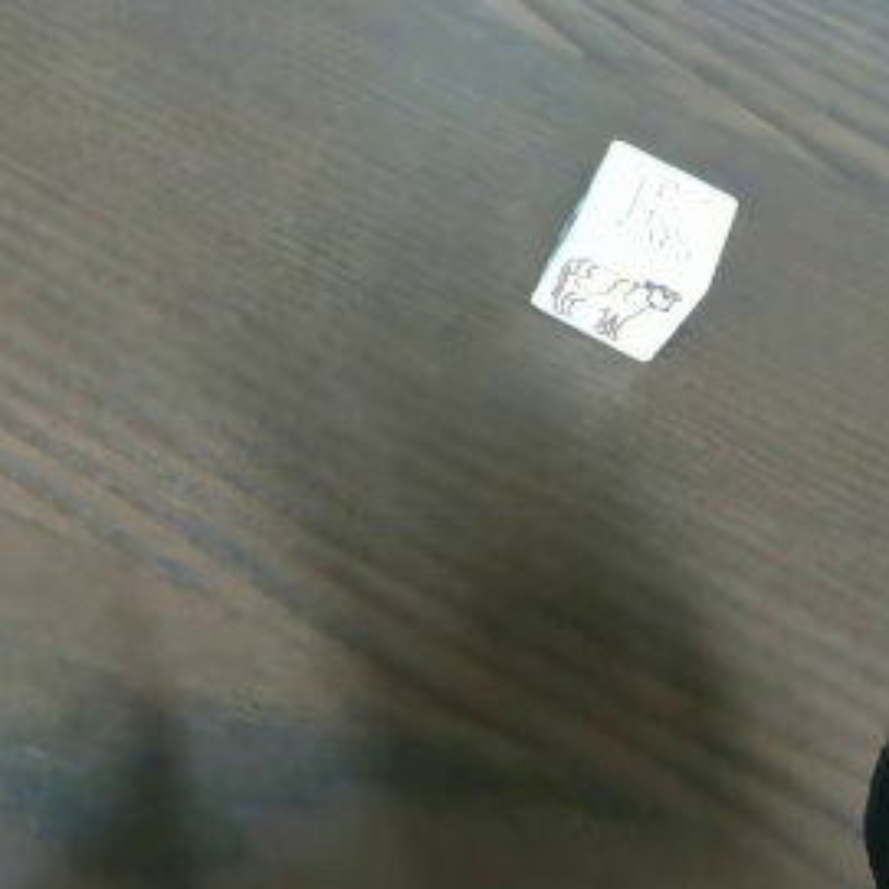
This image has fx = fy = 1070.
**Question:** Using clock directions with 12 straight ahead, is the white block at (634, 264) nearer 3 o'clock or 9 o'clock for someone behind the camera facing the same way?
**Answer:** 3 o'clock

**Question:** If this photo were cut into a left photo and a right photo, which one, left or right, would the white block at (634, 264) mostly fit into?
**Answer:** right

